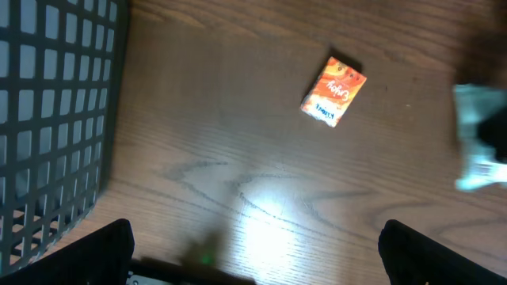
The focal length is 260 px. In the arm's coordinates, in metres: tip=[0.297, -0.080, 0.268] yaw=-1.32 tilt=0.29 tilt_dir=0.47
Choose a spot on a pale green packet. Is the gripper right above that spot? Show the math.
Pale green packet: at (481, 100)
Spot straight below the gripper: (267, 133)
Gap right in the picture ≈ 0.242 m
Gap up in the picture ≈ 0.051 m
Picture right, in the arm's axes = (cos(yaw), sin(yaw)) = (cos(-1.32), sin(-1.32)) = (0.248, -0.969)
Picture up, in the arm's axes = (-sin(yaw), cos(yaw)) = (0.969, 0.248)
Move = gap right × picture right + gap up × picture up = 0.242 × (0.248, -0.969) + 0.051 × (0.969, 0.248) = (0.109, -0.222) m
Target = tip + move = (0.297, -0.080) + (0.109, -0.222) = (0.406, -0.302) m
Length of the move = √(0.109² + (-0.222)²) = 0.247 m
Lined up (within 0.02 m)? 0.247 ≥ 0.02, so no
